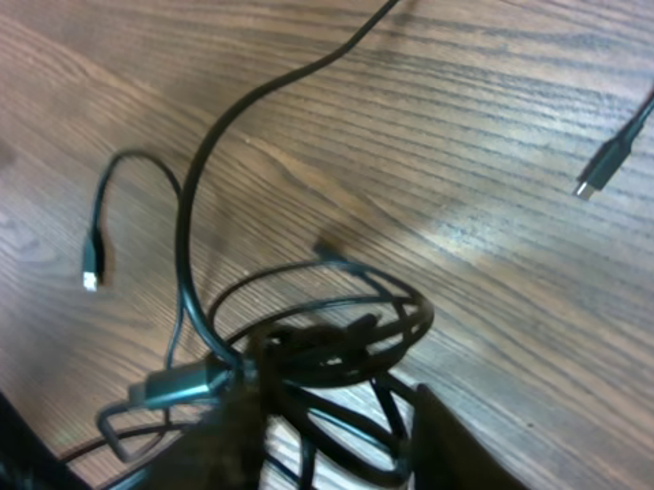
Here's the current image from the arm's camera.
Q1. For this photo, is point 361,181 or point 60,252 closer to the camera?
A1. point 361,181

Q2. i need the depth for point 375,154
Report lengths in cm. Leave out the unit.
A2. 25.7

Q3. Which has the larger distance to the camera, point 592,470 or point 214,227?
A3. point 214,227

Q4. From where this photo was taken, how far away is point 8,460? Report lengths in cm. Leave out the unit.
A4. 9.4

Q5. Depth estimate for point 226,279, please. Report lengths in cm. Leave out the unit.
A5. 30.9

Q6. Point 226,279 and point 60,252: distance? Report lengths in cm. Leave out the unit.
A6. 17.4

